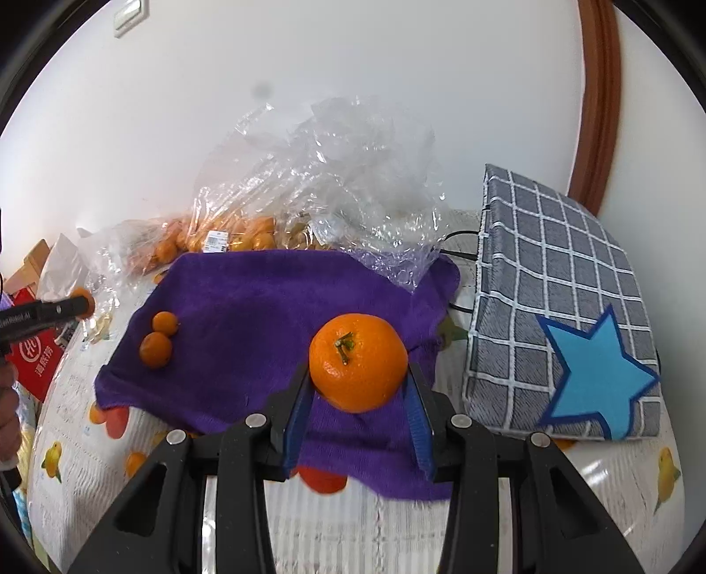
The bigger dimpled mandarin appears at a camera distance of 10 cm.
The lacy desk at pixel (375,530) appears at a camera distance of 14 cm.
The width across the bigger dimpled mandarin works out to 4 cm.
